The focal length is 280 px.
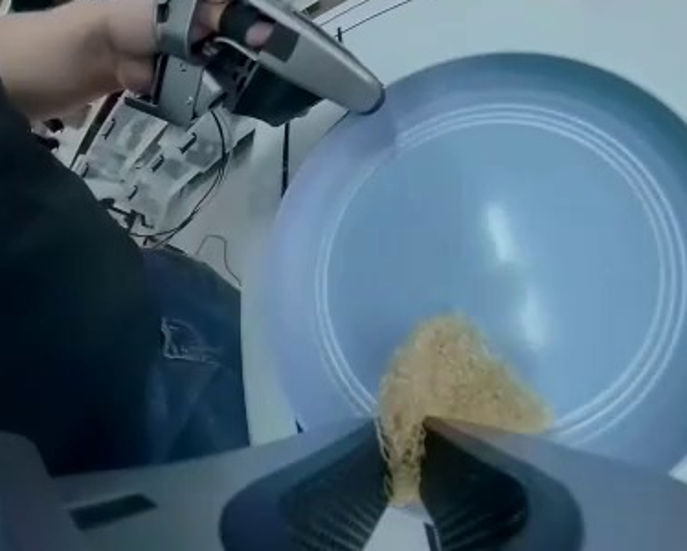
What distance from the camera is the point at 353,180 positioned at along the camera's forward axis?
0.18 metres

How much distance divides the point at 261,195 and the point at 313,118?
0.09 metres

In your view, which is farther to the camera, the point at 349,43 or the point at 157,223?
the point at 157,223

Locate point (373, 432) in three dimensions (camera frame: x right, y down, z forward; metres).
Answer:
(0.009, 0.054, 0.088)

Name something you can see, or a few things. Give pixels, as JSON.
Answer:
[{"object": "sponge", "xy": [456, 375]}]

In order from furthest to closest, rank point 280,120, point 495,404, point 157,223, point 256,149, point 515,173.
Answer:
point 157,223 > point 256,149 > point 280,120 > point 515,173 > point 495,404

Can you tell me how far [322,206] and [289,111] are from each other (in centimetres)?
9.0

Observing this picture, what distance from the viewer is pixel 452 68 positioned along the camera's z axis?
0.14m

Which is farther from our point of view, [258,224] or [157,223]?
[157,223]

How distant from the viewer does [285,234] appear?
192 millimetres

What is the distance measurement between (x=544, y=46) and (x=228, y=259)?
1.77m

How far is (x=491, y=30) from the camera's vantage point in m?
0.18

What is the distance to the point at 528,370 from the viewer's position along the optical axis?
112 mm

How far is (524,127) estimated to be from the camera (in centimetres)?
12.8

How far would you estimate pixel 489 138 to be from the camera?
0.14 meters

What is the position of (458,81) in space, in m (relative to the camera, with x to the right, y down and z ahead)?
(0.067, -0.125, 0.144)

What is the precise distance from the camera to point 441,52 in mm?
204

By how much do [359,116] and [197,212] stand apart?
7.466ft
